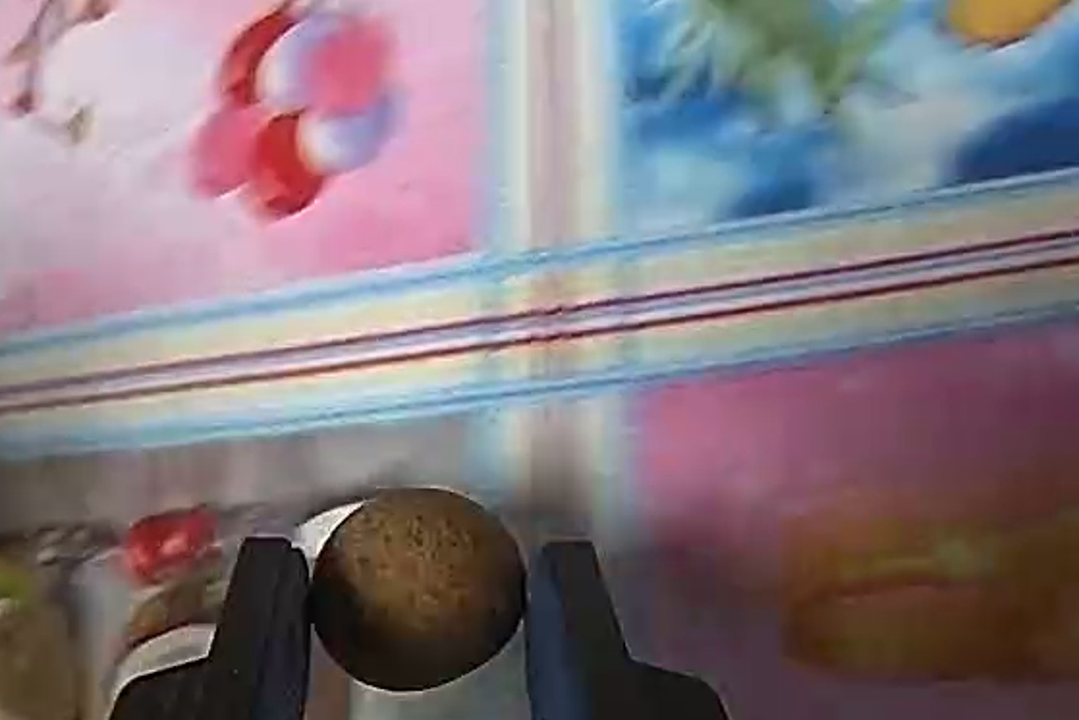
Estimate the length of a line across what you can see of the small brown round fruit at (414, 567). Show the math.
True size ≈ 2.3 cm
Edges: (404, 486), (429, 689)
Size in pixels = √((429 - 404)² + (689 - 486)²) = 205 px
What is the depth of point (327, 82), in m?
0.20
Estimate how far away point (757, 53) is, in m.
0.17
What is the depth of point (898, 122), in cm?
15.6
